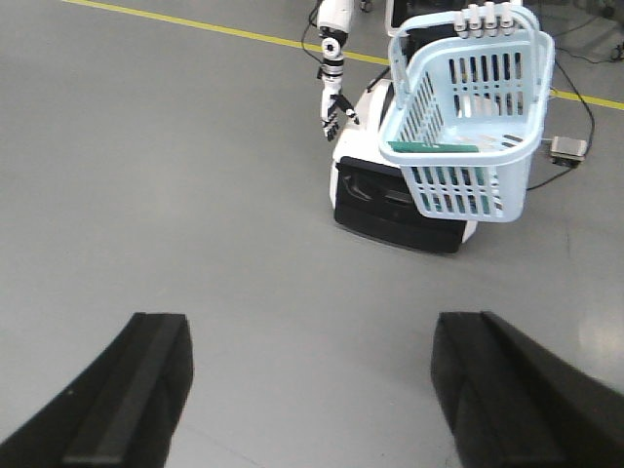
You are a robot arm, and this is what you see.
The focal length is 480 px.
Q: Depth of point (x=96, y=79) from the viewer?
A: 2.22 metres
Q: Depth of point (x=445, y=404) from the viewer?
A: 0.12 metres
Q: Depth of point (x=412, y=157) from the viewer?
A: 0.73 metres
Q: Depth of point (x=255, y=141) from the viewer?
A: 1.88 metres
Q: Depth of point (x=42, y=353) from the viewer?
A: 1.24 metres
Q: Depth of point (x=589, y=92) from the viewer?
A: 2.16 metres
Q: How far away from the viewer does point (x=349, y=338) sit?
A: 1.27 metres
